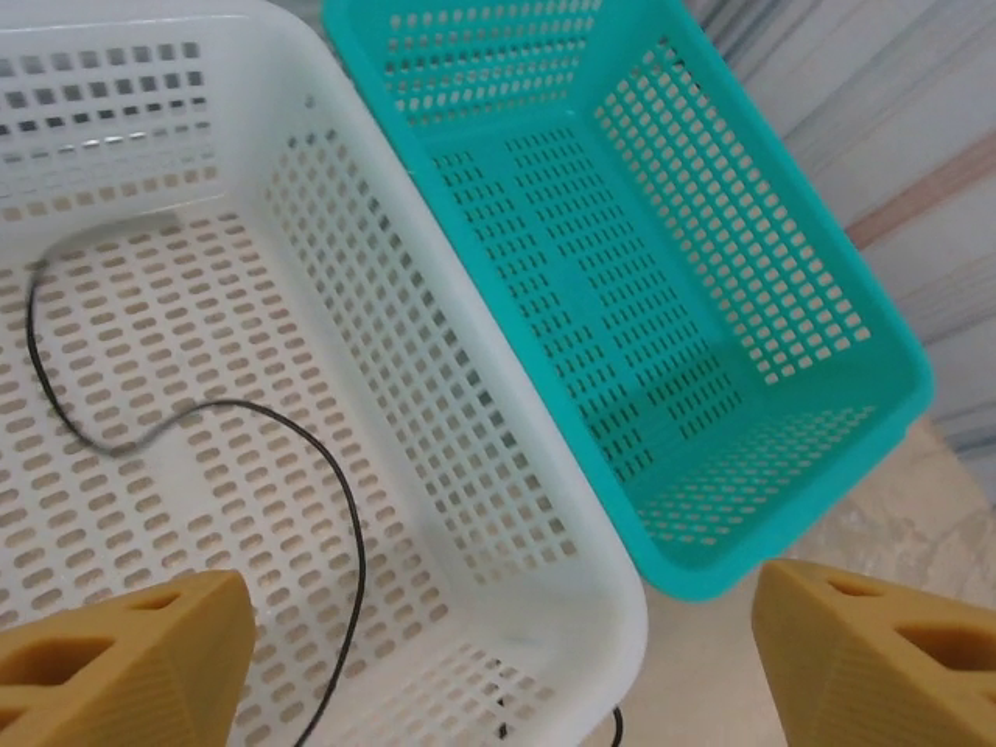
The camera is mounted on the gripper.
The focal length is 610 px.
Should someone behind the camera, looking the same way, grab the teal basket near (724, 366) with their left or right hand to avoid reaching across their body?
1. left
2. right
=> 2.
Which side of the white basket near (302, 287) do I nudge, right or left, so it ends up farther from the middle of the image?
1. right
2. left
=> 1.
